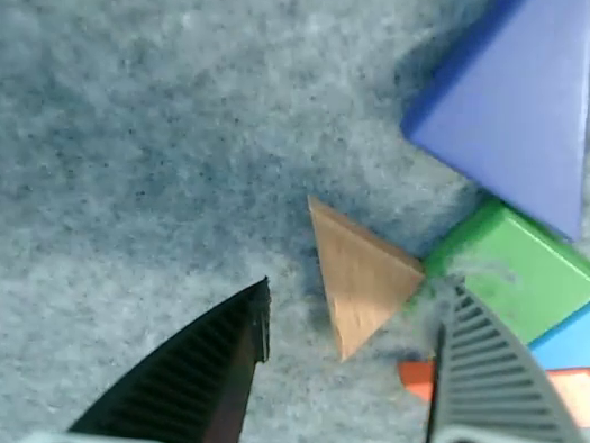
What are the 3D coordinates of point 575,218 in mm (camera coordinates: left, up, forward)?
(-60, 1, 110)

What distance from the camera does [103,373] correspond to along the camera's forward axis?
0.148 meters

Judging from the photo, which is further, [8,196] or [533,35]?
[8,196]

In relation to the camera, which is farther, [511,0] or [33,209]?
[33,209]

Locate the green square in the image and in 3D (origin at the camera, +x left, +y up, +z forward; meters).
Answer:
(515, 272), at (-0.050, -0.012, 0.118)

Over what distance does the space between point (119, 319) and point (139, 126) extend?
57 millimetres

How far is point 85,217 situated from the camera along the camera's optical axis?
119mm

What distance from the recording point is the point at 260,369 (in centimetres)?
14.7

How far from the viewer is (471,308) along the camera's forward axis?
0.359 feet

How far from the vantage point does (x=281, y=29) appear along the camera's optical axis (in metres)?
0.097

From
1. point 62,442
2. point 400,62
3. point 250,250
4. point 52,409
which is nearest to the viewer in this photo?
point 62,442

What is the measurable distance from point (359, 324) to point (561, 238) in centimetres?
5.1

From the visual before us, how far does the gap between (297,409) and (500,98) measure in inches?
4.26

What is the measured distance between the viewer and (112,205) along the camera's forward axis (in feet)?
0.385

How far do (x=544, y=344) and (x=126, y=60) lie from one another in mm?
118

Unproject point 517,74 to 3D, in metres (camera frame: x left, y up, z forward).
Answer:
(-0.040, 0.026, 0.093)

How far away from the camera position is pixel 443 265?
118 millimetres

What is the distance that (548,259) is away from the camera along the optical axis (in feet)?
0.378

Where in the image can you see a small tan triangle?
(363, 278)
